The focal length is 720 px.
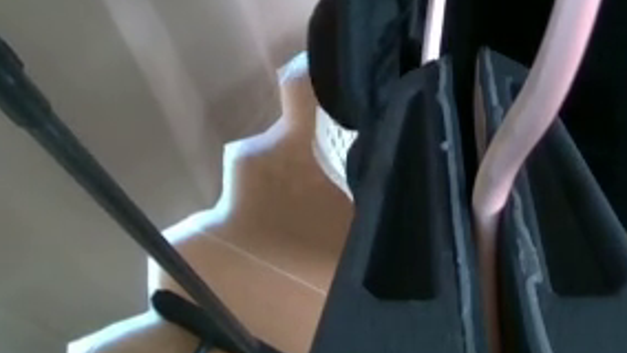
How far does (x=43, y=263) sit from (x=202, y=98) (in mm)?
326

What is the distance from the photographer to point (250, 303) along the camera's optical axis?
1294 mm

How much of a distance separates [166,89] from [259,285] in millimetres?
422

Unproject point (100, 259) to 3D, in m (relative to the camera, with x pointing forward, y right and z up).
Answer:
(1.123, -0.310, -0.120)

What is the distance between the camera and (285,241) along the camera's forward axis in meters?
1.334

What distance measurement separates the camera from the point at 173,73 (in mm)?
1048

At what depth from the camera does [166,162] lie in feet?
3.779

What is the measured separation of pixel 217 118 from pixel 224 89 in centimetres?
5.3

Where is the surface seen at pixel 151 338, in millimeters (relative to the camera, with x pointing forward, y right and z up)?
(1281, -268, -271)

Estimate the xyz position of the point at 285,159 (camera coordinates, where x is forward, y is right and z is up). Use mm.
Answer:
(1413, -50, 34)

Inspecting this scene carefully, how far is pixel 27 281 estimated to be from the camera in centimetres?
100.8

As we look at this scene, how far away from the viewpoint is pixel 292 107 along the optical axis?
4.662 ft

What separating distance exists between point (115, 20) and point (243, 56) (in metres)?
0.310

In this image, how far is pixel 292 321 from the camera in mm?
1262

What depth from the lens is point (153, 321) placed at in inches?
51.05

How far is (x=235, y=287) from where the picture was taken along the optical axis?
1.313m
